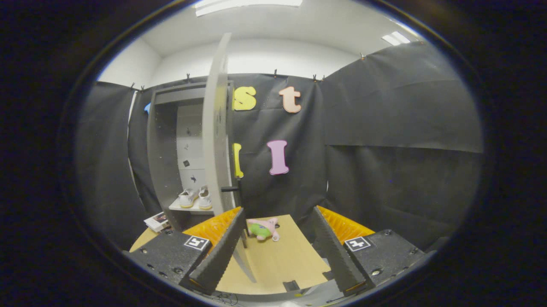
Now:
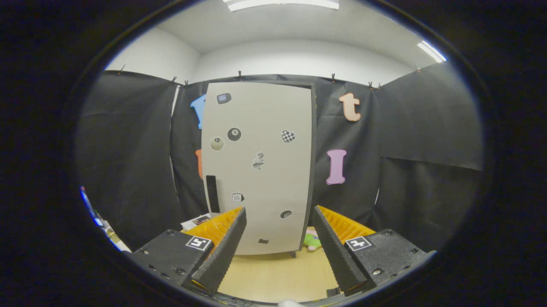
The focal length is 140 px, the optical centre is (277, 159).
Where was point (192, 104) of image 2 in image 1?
[146, 108]
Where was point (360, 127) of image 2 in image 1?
[301, 118]
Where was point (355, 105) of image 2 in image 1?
[296, 98]
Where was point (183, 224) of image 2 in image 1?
[146, 221]
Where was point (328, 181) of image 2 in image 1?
[271, 172]
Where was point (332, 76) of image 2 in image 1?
[275, 71]
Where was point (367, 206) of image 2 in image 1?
[319, 195]
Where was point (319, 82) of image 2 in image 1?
[259, 78]
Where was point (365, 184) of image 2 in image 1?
[311, 173]
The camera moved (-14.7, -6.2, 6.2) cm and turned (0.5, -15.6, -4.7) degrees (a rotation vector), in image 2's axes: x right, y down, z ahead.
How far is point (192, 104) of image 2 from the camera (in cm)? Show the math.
In image 1: (146, 108)
Lens distortion: too large to triangulate
Depth ≈ 97.6 cm
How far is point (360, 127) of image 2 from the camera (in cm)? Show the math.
In image 1: (301, 118)
Lens distortion: too large to triangulate
Depth ≈ 95.9 cm
